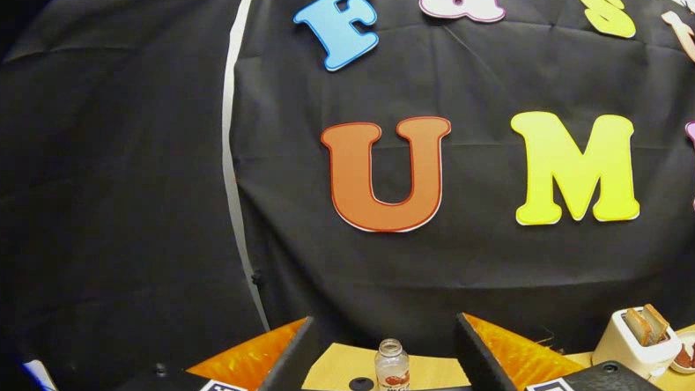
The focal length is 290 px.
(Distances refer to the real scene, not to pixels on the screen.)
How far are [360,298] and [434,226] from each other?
0.933 feet

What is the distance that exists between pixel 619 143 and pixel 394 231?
0.602 m

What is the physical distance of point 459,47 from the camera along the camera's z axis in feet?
1.799

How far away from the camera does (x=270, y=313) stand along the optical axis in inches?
31.72

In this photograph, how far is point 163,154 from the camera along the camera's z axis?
2.002 feet

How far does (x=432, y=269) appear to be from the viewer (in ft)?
1.967

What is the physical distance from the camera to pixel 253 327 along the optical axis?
2.497ft

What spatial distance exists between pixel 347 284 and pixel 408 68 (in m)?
0.622

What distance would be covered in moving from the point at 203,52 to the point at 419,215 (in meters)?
0.811

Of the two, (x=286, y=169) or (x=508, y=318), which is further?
(x=286, y=169)

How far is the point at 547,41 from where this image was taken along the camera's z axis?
0.452 meters

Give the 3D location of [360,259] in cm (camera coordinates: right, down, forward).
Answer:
(2.9, 17.5, 66.4)

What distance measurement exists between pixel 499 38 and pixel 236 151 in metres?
0.786

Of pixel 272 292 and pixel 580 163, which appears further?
pixel 272 292

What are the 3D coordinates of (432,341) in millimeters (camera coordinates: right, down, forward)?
(203, 426, 608)

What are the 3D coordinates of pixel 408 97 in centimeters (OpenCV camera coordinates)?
(13.3, -26.1, 60.7)

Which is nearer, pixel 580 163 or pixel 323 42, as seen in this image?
pixel 580 163

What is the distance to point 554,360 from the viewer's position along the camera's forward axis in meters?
0.073

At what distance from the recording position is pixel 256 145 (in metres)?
0.753

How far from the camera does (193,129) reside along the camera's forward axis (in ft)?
2.198

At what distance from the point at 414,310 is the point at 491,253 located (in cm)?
24.6
